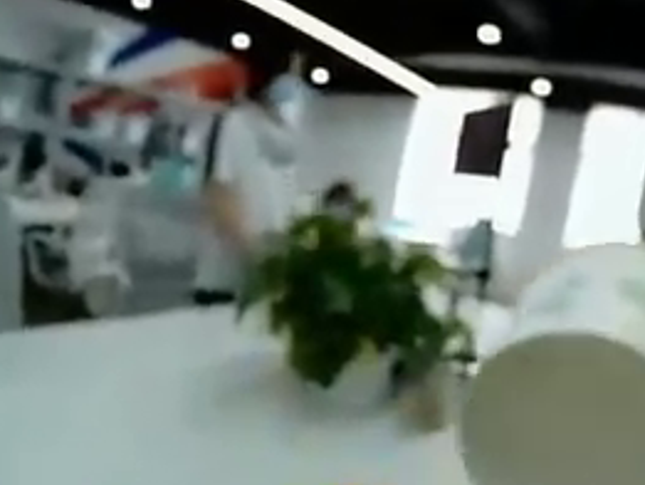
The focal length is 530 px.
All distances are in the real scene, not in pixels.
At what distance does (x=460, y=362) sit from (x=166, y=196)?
8.009ft

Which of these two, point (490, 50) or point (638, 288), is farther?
point (490, 50)

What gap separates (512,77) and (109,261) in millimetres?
4505

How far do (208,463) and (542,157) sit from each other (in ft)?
17.47

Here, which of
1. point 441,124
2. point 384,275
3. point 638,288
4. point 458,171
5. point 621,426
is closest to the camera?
point 621,426

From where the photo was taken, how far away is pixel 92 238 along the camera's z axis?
8.532 feet

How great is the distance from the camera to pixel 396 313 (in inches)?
31.91

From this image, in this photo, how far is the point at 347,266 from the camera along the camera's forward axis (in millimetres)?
831

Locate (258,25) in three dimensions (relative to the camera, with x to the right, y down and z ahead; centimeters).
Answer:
(-91.8, -245.7, 582.8)

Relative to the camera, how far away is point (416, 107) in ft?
19.75

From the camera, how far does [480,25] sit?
416.7cm

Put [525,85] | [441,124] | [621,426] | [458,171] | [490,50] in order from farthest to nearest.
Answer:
[441,124] > [525,85] > [490,50] > [458,171] > [621,426]

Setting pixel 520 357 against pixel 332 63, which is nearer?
pixel 520 357

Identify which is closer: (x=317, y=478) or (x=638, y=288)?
(x=638, y=288)

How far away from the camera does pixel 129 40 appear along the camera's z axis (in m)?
5.08

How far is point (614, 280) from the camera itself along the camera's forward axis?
0.374 feet

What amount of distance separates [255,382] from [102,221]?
6.671ft

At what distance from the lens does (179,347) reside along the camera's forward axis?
1.08m

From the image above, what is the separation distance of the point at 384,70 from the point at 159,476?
5.52m

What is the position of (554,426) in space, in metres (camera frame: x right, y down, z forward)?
(0.044, 0.037, 0.092)

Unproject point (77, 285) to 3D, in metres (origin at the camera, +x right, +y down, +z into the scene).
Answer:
(-1.330, 0.194, 2.568)

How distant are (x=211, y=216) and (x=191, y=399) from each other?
33.21 inches

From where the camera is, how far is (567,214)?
16.312 feet
